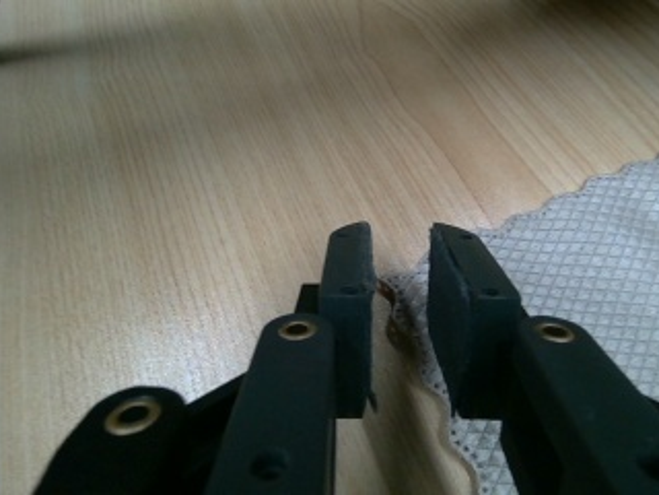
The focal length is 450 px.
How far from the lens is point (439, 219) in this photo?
122 millimetres

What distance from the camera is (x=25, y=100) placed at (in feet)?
0.513

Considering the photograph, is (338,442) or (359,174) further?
(359,174)

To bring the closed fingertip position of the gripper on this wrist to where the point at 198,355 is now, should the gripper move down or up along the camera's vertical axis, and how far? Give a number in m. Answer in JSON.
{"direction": "down", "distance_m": 0.019}

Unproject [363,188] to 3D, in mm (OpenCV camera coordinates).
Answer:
(10, -17, 129)

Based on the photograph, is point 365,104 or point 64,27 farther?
point 64,27

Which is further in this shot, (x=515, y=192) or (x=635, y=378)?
(x=515, y=192)

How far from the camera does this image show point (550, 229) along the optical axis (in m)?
0.117

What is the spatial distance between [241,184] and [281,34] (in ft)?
0.223

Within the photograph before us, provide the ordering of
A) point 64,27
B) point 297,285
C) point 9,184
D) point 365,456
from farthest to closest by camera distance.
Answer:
point 64,27 > point 9,184 > point 297,285 > point 365,456

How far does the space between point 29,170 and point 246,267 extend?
0.077 metres

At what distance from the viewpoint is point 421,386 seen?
0.101 meters

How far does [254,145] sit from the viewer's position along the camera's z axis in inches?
5.50

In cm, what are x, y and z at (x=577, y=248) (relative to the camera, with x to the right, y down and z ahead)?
(6.6, 0.0, 11.4)

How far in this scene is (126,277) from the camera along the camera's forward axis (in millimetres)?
121

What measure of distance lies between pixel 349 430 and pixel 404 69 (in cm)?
11.6

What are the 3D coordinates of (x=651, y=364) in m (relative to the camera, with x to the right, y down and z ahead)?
(0.075, 0.027, 0.099)

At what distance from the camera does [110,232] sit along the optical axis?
12.8 centimetres

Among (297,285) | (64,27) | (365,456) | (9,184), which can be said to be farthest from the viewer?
(64,27)

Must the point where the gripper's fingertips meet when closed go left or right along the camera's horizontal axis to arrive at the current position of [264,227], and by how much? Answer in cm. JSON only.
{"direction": "left", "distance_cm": 3.5}

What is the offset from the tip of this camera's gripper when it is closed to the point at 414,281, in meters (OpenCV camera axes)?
(0.005, 0.002, 0.002)

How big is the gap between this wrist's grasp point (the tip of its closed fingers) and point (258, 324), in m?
0.037

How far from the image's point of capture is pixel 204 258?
4.80 inches

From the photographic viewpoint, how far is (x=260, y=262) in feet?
0.393

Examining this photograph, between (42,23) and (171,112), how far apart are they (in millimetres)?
75

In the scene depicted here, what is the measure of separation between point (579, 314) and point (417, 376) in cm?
4.4

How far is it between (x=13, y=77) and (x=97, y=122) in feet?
0.137
